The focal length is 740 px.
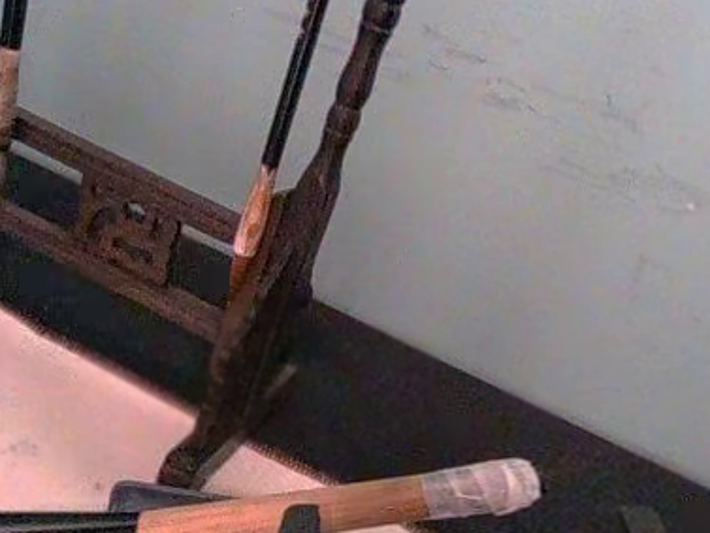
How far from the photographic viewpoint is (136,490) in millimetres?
250

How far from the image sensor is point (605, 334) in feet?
1.45

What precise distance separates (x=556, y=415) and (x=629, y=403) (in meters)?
0.05

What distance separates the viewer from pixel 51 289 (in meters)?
0.42

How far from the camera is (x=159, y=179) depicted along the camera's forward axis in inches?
12.88

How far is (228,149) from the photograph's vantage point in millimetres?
499

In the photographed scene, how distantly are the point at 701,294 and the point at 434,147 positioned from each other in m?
0.18

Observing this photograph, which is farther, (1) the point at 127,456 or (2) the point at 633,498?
(2) the point at 633,498

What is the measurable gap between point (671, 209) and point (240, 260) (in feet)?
0.81

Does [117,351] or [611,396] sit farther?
[611,396]

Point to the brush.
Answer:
[272,513]

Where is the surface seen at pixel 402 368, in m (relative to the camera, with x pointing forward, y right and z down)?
(0.460, 0.030, 0.064)

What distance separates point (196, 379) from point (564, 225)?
22.4cm

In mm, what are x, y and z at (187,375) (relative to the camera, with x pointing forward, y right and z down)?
(385, -84, 56)

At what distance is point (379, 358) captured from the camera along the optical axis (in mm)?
462

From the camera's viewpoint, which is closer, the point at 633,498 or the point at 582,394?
the point at 633,498

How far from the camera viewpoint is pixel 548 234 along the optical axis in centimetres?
43.5

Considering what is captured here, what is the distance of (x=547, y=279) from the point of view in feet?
1.46
